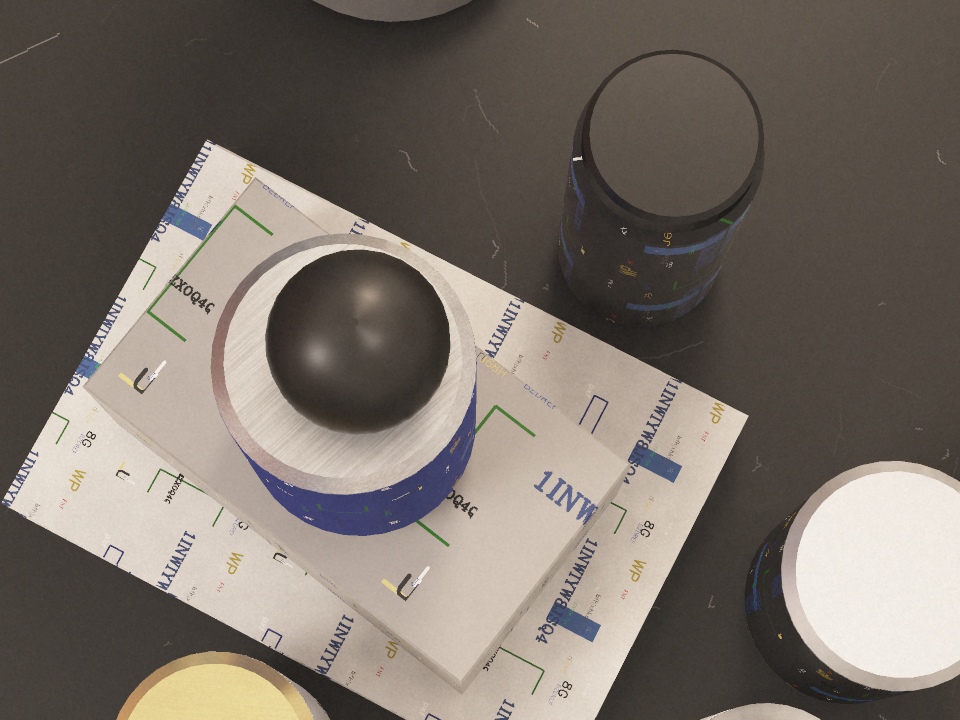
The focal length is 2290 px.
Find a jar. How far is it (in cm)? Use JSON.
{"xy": [658, 186], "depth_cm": 71.1}
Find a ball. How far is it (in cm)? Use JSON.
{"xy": [358, 341], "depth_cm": 58.5}
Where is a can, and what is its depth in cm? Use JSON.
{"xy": [862, 586], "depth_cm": 73.1}
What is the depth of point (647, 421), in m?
0.819
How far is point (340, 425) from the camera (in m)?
0.599
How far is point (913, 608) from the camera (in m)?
0.729
